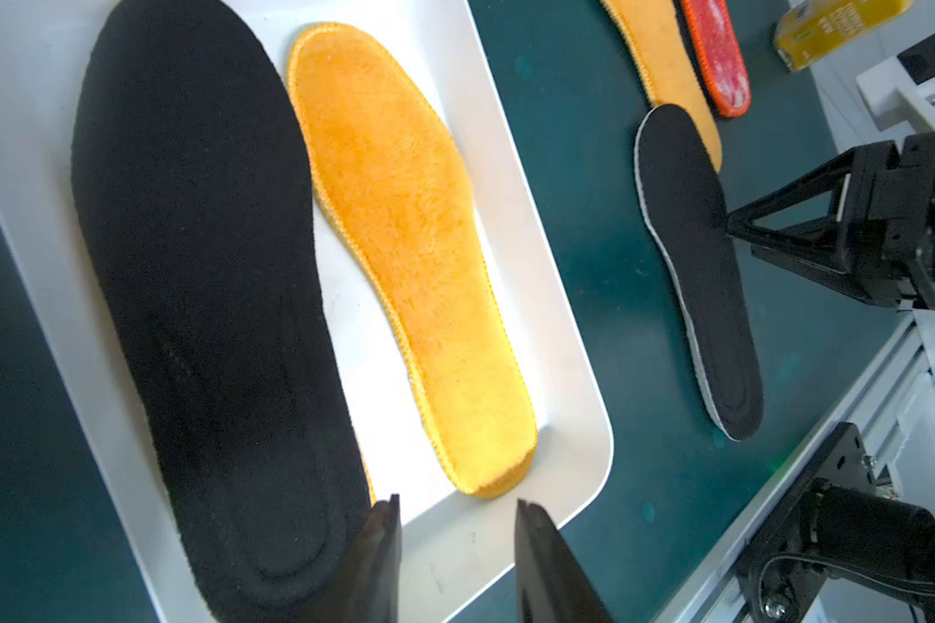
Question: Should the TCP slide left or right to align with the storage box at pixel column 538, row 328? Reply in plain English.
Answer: Relative to the end effector, the storage box at pixel column 538, row 328 falls on the right.

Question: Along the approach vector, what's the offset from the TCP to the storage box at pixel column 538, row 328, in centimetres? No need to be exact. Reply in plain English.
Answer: Projected onto the approach axis, the distance from the fingertips to the storage box at pixel column 538, row 328 comes to 12 cm.

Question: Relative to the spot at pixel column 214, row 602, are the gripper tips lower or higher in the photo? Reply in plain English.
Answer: In the photo, the gripper tips appear higher than the spot at pixel column 214, row 602.

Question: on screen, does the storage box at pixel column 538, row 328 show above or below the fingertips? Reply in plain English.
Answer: In the image, the storage box at pixel column 538, row 328 is above the fingertips.

